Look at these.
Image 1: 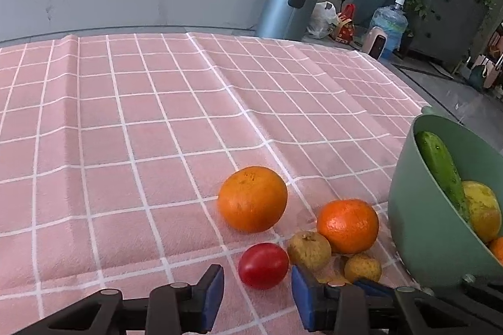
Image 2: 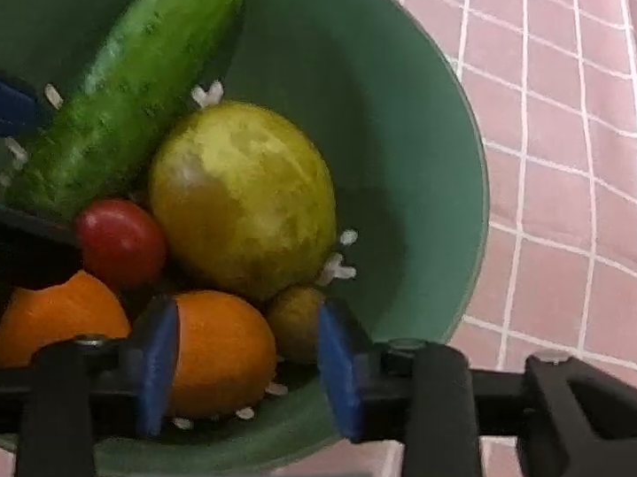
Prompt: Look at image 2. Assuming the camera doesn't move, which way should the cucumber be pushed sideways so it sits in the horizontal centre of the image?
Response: right

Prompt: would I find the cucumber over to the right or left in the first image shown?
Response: right

